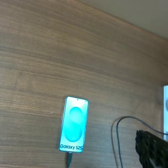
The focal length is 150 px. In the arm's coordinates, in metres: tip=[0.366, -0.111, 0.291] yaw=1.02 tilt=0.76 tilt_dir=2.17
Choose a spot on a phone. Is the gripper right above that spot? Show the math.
Phone: pixel (73, 123)
Going straight down, the gripper lands at: (23, 122)
Gap right in the image ~ 0.135 m
Gap up in the image ~ -0.004 m
Image right, in the arm's axes = (cos(yaw), sin(yaw)) = (cos(1.02), sin(1.02)) = (0.523, 0.852)
Image up, in the arm's axes = (-sin(yaw), cos(yaw)) = (-0.852, 0.523)
Move = gap right * image right + gap up * image up = 0.135 * (0.523, 0.852) + (-0.004) * (-0.852, 0.523) = (0.074, 0.113) m
Target = tip + move = (0.366, -0.111) + (0.074, 0.113) = (0.440, 0.002) m
Length of the move = sqrt(0.074**2 + 0.113**2) = 0.135 m
Lined up (within 0.02 m)? 0.135 >= 0.02, so no
